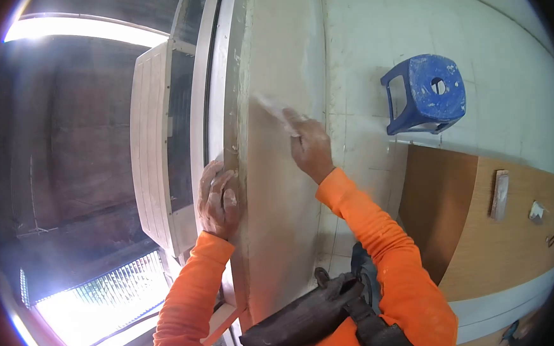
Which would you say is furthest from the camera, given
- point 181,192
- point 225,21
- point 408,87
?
point 181,192

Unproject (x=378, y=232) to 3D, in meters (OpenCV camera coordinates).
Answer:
(0.196, 0.117, 0.329)

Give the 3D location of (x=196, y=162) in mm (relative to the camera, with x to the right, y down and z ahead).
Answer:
(-169, -22, 388)

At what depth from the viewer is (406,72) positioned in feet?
1.657

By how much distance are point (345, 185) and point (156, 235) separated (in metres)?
0.819

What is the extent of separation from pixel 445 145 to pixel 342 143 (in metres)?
0.636

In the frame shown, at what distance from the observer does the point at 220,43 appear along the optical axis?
31.9 centimetres

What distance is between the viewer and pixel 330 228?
44.66 inches

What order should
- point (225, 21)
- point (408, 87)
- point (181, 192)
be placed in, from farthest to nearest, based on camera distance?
point (181, 192)
point (408, 87)
point (225, 21)

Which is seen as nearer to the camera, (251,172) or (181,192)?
(251,172)

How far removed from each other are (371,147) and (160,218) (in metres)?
1.089

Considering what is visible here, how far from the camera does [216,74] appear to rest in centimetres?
33.4

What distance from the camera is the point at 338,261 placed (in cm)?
119.1

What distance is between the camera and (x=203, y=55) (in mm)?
336

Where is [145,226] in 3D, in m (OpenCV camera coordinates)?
(-0.652, 0.272, 0.780)

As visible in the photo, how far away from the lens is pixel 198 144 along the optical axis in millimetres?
375

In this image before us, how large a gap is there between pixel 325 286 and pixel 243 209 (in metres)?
0.231

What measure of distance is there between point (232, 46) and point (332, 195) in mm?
361

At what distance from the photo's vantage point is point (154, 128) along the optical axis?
0.588m

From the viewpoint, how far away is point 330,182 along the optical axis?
373 millimetres

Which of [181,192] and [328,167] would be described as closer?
[328,167]

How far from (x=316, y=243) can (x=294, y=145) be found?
95.2cm

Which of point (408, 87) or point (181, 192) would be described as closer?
point (408, 87)
